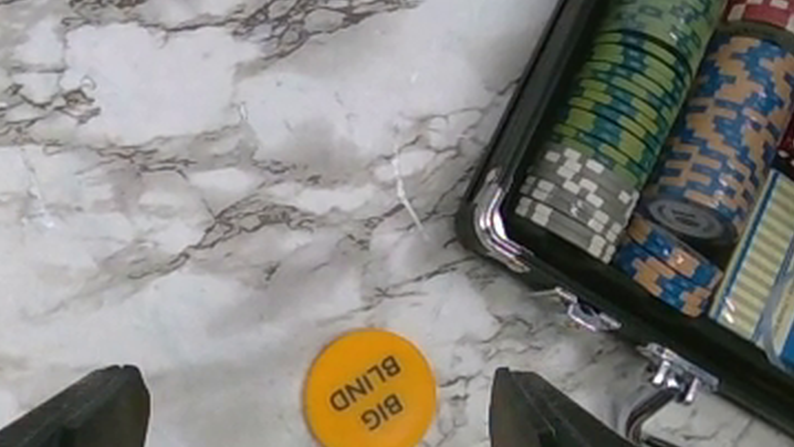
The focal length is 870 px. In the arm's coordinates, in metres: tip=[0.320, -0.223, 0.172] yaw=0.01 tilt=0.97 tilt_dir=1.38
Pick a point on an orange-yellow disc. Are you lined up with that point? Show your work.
Orange-yellow disc: at (370, 390)
Going straight down, the gripper lands at: (205, 362)
Gap right in the picture ≈ 0.059 m
Gap up in the picture ≈ -0.011 m
Picture right, in the arm's axes = (cos(yaw), sin(yaw)) = (cos(0.01), sin(0.01)) = (1.000, 0.010)
Picture up, in the arm's axes = (-sin(yaw), cos(yaw)) = (-0.010, 1.000)
Move = gap right × picture right + gap up × picture up = 0.059 × (1.000, 0.010) + (-0.011) × (-0.010, 1.000) = (0.059, -0.010) m
New position = tip + move = (0.320, -0.223) + (0.059, -0.010) = (0.379, -0.233) m
Distance to move = √(0.059² + (-0.010)²) = 0.060 m
Lined up (within 0.02 m)? 0.060 ≥ 0.02, so no
